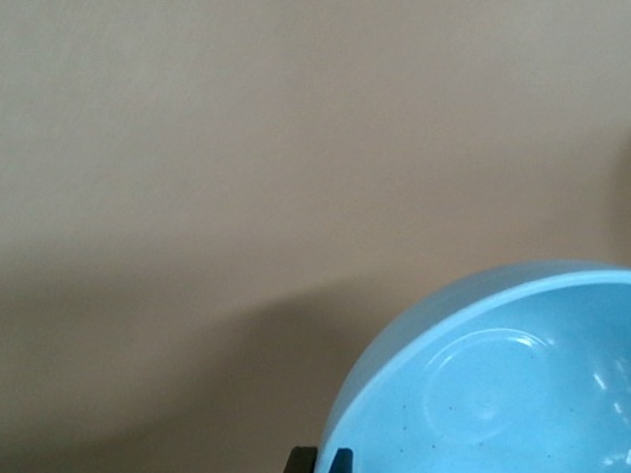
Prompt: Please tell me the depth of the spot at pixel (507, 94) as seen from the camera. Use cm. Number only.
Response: 32.3

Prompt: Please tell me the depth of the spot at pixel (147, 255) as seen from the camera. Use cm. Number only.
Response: 23.7

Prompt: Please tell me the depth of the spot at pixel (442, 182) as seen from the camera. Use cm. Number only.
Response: 30.7

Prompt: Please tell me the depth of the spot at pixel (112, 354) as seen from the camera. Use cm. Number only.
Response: 23.4

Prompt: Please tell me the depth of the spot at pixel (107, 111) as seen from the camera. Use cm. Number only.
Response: 22.6

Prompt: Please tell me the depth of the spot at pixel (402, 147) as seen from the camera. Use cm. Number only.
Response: 29.2

